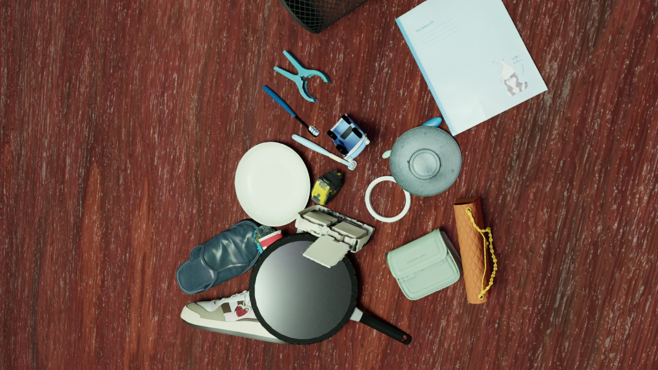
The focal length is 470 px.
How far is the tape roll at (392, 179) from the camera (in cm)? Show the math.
Edge pixels: (387, 175), (387, 222)
Physical size parallel to the image plane ≈ 9.5 cm
Size in the image = 222 − 175 = 47 px
Depth = focal length × physical size / size in the image = 470 × 9.5 / 47 = 95.0 cm
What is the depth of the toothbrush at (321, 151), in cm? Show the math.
Edge pixels: (291, 137), (356, 166)
Physical size parallel to the image plane ≈ 15.0 cm
Size in the image = √((356 − 291)² + (166 − 137)²) = 71 px
Depth = focal length × physical size / size in the image = 470 × 15.0 / 71 = 99.3 cm
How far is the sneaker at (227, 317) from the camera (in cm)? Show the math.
Edge pixels: (185, 322), (282, 340)
Physical size parallel to the image plane ≈ 22.2 cm
Size in the image = √((282 − 185)² + (340 − 322)²) = 99 px
Depth = focal length × physical size / size in the image = 470 × 22.2 / 99 = 105.4 cm
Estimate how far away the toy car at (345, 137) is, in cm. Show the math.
Edge pixels: (334, 125), (361, 152)
Physical size parallel to the image plane ≈ 7.4 cm
Size in the image = √((361 − 334)² + (152 − 125)²) = 38 px
Depth = focal length × physical size / size in the image = 470 × 7.4 / 38 = 91.5 cm
